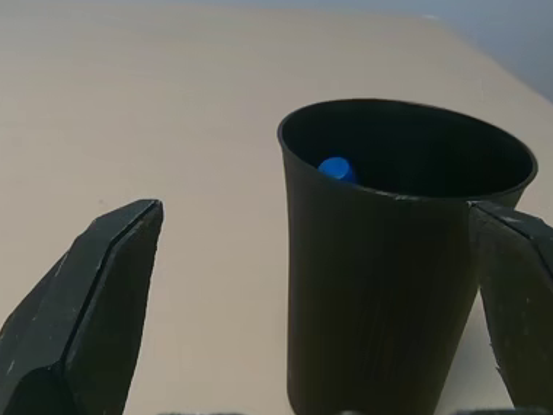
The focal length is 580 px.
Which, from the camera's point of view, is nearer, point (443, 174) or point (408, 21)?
point (443, 174)

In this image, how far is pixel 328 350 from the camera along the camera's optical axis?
0.201 m

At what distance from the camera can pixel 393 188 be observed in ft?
0.765

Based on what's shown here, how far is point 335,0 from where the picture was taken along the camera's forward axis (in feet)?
4.626

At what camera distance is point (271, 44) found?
0.776 m

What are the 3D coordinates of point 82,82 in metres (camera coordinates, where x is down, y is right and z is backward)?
(-0.130, -0.201, -0.582)

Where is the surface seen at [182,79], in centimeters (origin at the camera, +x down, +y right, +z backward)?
(-13.9, -10.1, -60.9)

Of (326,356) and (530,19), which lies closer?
(326,356)

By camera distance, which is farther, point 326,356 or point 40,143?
point 40,143

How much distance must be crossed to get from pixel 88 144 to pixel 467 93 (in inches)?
16.31

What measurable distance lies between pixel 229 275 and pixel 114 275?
0.212 meters

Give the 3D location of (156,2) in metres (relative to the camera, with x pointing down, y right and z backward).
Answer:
(-0.364, -0.212, -0.988)

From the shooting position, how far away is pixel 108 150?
0.438 m

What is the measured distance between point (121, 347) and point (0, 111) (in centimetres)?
46.3

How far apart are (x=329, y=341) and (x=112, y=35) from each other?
676mm

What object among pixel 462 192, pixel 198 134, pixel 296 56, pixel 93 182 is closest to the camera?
pixel 462 192

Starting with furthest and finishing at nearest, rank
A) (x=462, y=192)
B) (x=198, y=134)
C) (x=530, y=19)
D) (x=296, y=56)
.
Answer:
(x=530, y=19)
(x=296, y=56)
(x=198, y=134)
(x=462, y=192)

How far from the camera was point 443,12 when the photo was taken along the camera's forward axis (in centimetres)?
143.5

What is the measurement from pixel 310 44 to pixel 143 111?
34.9 centimetres

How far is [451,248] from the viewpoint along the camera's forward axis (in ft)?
0.577

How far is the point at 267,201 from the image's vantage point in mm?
385

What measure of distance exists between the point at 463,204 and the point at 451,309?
50 mm

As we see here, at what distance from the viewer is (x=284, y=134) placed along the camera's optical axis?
0.668ft
